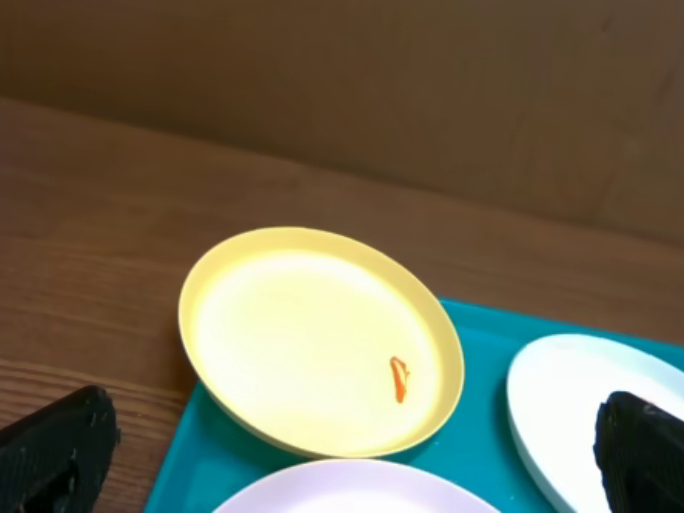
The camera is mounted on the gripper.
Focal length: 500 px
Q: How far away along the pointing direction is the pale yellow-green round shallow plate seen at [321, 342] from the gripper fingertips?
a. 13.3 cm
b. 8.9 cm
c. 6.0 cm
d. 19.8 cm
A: d
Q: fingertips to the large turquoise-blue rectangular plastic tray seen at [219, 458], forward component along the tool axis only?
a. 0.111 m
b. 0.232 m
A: a
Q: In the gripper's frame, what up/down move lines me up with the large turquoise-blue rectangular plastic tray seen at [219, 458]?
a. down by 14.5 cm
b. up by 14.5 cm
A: a
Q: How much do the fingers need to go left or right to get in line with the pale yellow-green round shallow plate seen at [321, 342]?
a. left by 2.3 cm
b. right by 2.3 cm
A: a
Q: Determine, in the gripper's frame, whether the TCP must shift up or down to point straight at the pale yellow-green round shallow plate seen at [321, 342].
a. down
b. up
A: a
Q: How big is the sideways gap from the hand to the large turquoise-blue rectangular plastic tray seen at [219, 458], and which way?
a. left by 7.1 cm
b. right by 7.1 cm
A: a
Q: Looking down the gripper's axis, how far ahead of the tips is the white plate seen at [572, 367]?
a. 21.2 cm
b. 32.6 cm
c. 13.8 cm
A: a
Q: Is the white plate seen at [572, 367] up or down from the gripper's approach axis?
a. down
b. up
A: a
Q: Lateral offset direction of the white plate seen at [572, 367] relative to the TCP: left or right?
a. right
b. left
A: a
